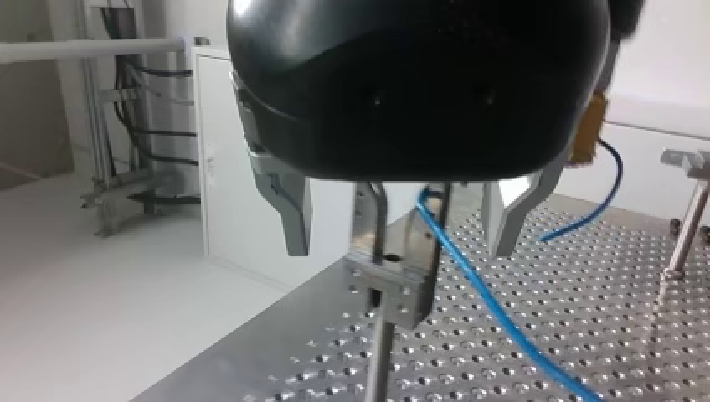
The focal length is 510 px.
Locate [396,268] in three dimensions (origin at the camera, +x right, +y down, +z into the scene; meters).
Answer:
(0.012, 0.019, 0.170)

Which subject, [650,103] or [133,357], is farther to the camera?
[133,357]

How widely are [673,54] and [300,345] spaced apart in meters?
1.018

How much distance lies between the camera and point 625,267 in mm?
476

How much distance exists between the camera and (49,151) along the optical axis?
2309mm

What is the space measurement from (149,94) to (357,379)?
6.230 ft

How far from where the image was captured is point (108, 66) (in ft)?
6.002

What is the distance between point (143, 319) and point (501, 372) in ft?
4.512

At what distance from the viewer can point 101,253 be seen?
178.6 centimetres

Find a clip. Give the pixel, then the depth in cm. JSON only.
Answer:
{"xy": [394, 278], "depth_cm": 17.0}

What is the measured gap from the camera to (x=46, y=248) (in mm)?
1785

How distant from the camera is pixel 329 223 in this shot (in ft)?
4.785

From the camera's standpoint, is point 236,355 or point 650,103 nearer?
point 236,355

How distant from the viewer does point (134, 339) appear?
139.4 cm

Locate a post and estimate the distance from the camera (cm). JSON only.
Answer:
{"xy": [377, 359], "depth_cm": 19.3}

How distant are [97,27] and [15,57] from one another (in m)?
0.435

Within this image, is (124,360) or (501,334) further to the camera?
(124,360)

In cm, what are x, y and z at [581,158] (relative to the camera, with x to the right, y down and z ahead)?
(10.2, -2.5, 23.4)

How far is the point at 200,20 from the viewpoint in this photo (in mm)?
1818
